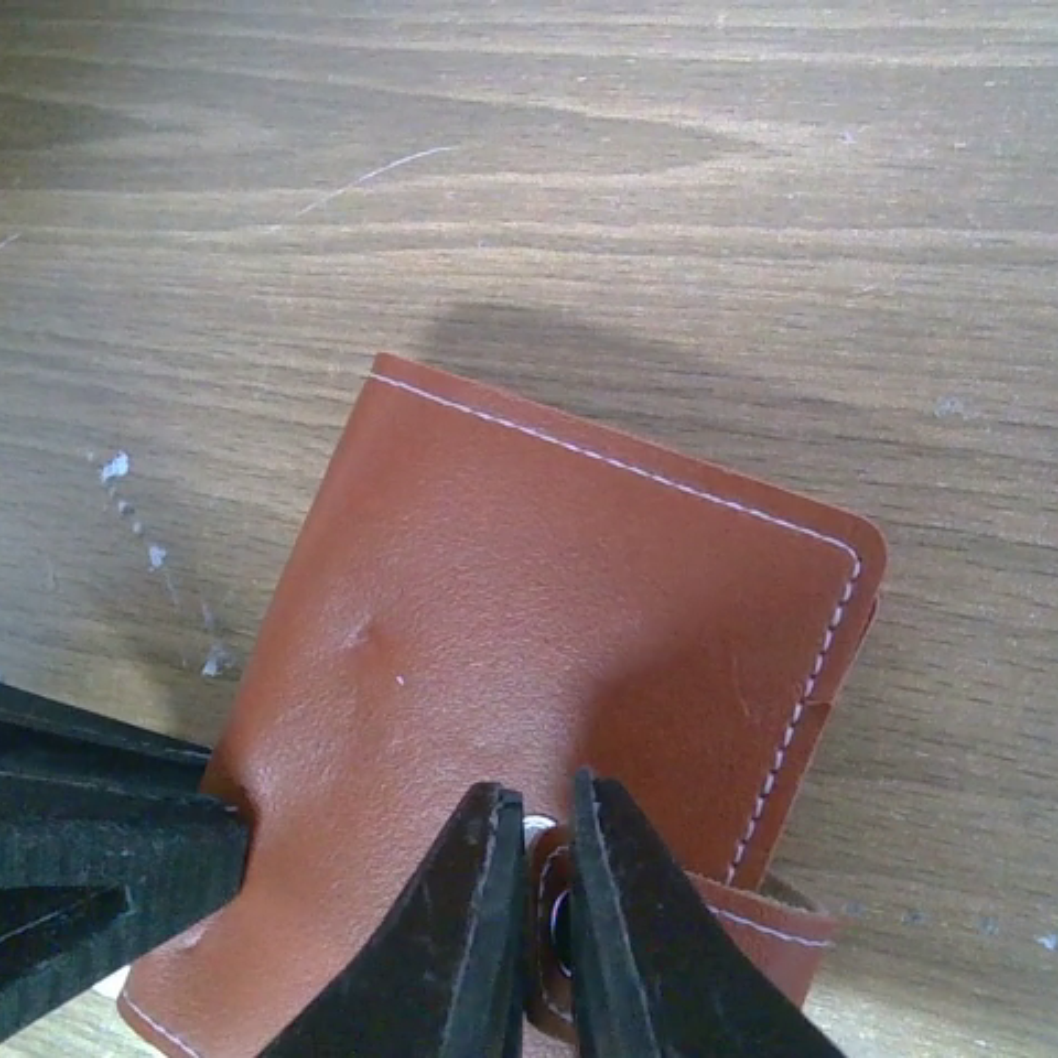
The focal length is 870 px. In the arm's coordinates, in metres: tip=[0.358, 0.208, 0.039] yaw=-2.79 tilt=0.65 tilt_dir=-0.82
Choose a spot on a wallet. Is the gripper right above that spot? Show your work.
Wallet: pixel (527, 596)
Where the gripper would land: (570, 813)
Offset right in the image ≈ -0.005 m
Offset up in the image ≈ 0.026 m
Image right, in the arm's axes = (cos(yaw), sin(yaw)) = (cos(-2.79), sin(-2.79)) = (-0.939, -0.344)
Image up, in the arm's axes = (-sin(yaw), cos(yaw)) = (0.344, -0.939)
Move = offset right × image right + offset up × image up = -0.005 × (-0.939, -0.344) + 0.026 × (0.344, -0.939) = (0.014, -0.023) m
Goal = tip + move = (0.358, 0.208) + (0.014, -0.023) = (0.372, 0.185) m
Length of the move = √(0.014² + (-0.023)²) = 0.027 m
Lined up (within 0.02 m)? 0.027 ≥ 0.02, so no
